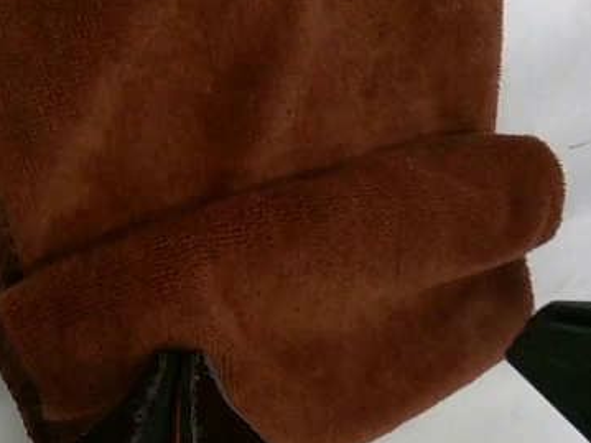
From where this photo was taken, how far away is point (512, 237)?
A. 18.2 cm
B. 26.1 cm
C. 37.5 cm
A

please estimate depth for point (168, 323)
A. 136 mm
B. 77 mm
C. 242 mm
A

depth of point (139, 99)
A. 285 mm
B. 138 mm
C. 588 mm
B

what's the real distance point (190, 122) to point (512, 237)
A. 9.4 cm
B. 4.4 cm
A

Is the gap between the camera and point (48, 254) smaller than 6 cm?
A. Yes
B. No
B

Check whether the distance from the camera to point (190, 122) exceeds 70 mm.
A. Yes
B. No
A

